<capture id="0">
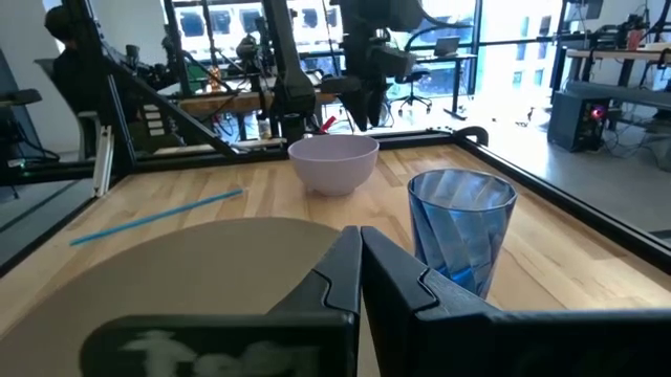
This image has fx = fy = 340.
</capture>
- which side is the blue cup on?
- Right
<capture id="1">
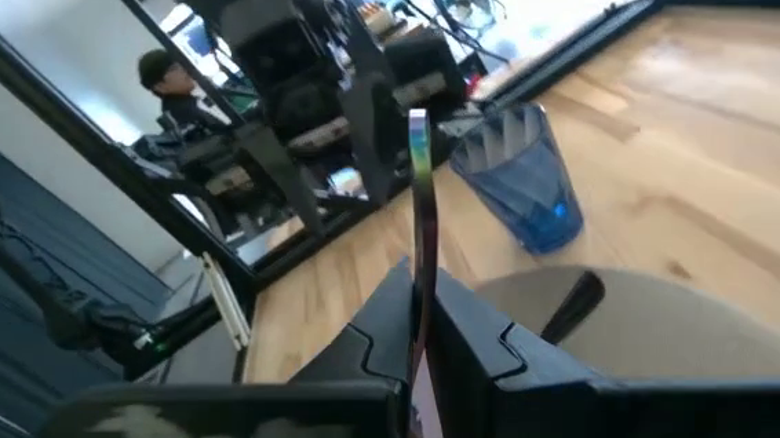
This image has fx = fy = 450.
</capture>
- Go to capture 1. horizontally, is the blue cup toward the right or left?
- Right
